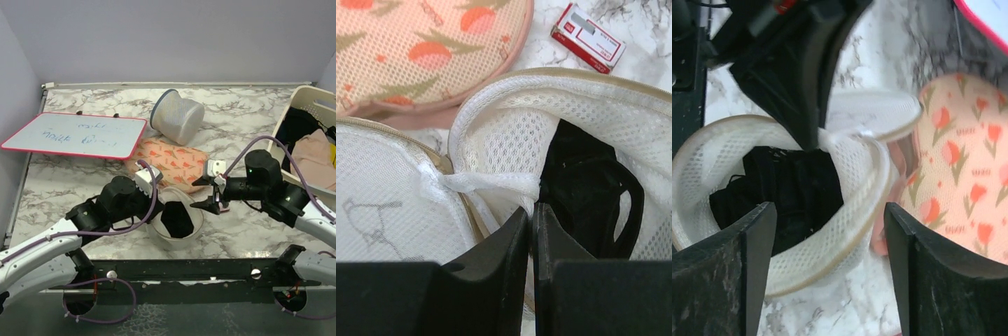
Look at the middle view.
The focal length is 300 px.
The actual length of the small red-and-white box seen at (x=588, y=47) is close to 7.1 cm.
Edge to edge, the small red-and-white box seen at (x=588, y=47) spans 3.8 cm.
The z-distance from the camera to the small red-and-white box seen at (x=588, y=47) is 29.8 cm.
